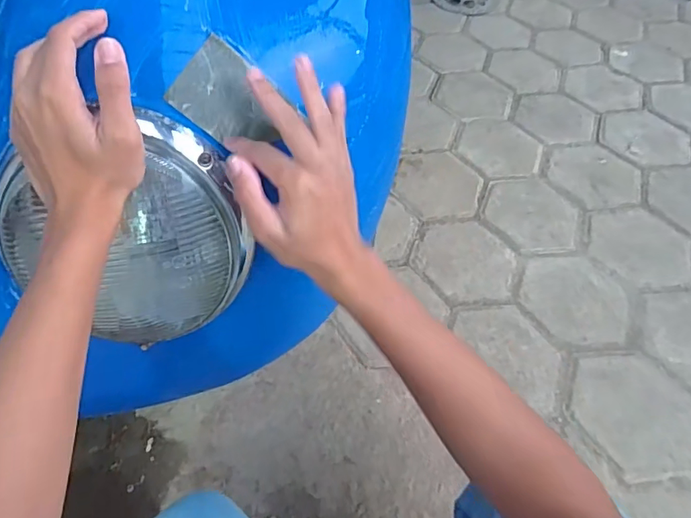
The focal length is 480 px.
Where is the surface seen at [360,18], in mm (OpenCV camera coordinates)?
(15, -262, 498)

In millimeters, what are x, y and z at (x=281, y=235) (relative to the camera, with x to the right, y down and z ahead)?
(-51, -20, 362)

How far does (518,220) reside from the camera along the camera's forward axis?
1.090m

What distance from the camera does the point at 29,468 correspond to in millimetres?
247

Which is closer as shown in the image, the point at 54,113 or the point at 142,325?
the point at 54,113

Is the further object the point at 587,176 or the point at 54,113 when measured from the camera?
the point at 587,176

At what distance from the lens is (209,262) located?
416 mm

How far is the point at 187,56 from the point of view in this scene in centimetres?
36.0

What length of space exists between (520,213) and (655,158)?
40.3cm

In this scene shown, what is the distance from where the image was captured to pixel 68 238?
293 millimetres

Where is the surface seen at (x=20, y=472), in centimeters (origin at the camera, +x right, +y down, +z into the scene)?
(-16.7, 10.8, 24.2)

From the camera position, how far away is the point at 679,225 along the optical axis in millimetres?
1106

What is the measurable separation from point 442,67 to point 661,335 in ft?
2.774

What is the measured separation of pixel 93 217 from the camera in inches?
12.00

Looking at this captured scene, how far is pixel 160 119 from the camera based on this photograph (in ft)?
1.179

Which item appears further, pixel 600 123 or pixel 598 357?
pixel 600 123

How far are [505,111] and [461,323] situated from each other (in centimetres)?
67.0

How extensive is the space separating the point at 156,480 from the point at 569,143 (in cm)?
116.6

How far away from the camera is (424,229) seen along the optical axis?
3.448 ft

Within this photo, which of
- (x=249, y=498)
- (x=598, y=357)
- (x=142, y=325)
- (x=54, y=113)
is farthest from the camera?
(x=598, y=357)

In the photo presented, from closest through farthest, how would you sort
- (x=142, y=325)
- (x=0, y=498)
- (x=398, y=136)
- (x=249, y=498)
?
(x=0, y=498) → (x=142, y=325) → (x=398, y=136) → (x=249, y=498)

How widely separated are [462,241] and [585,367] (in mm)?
305

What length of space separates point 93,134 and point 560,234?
987mm
